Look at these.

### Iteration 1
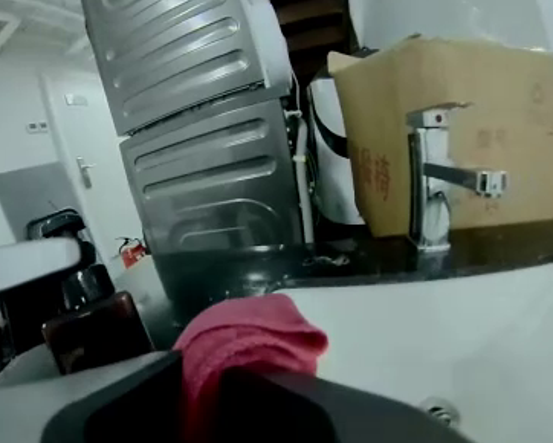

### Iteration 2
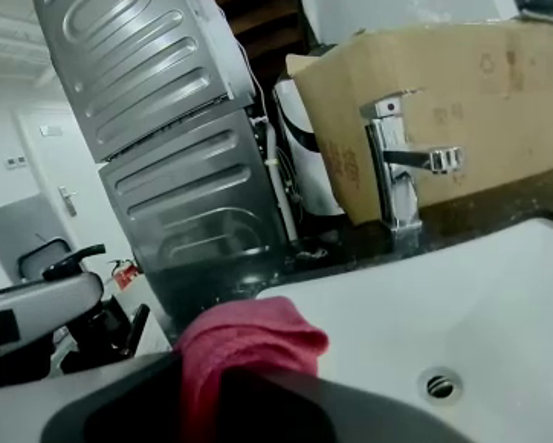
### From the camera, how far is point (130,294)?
35.6 cm

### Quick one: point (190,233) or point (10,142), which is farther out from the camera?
Point (10,142)

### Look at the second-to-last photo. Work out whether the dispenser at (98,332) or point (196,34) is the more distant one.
Point (196,34)

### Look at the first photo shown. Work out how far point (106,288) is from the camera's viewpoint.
12.7 cm

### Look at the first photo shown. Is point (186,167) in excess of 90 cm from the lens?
No

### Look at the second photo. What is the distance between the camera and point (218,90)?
53.1 cm

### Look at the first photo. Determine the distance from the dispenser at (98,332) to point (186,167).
56.5 cm

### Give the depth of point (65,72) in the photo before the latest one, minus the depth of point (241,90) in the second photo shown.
87.8 cm

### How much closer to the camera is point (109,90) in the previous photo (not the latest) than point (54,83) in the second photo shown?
100.6 cm

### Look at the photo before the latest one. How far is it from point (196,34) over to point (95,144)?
217.1 cm

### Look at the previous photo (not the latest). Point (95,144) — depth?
185.6 cm

